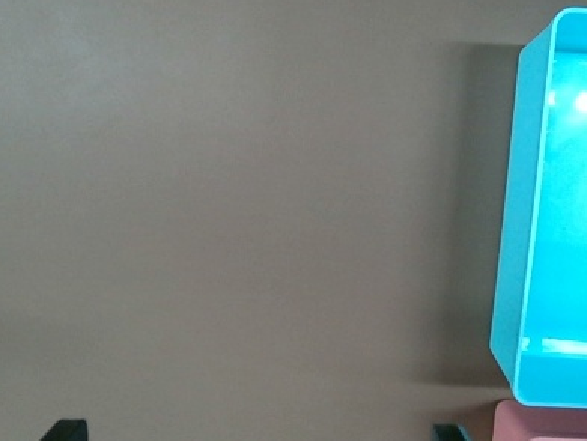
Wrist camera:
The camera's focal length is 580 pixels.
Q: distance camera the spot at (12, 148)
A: About 0.57 meters.
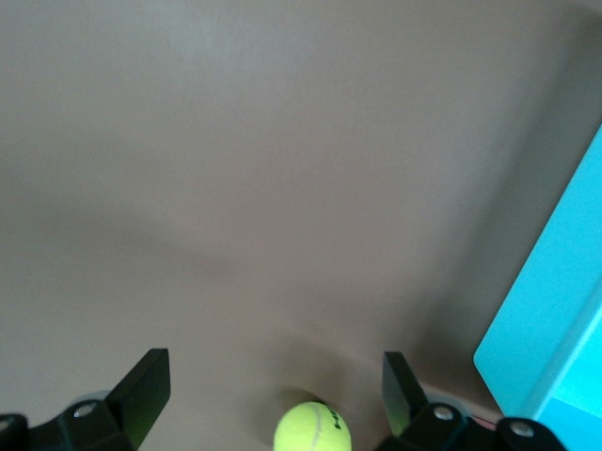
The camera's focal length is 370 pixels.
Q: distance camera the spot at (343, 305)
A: About 0.32 meters.
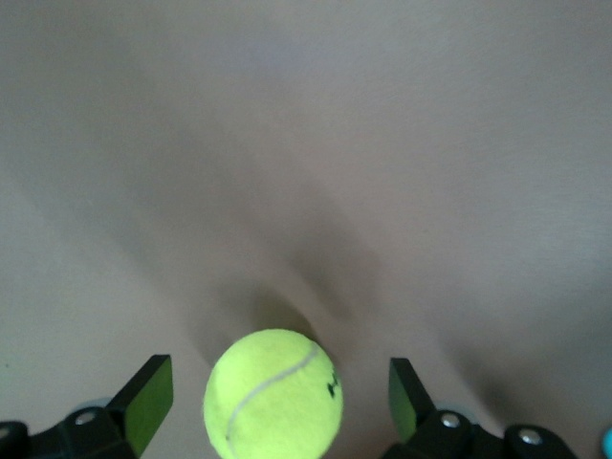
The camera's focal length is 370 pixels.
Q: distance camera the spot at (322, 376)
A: About 0.17 meters.
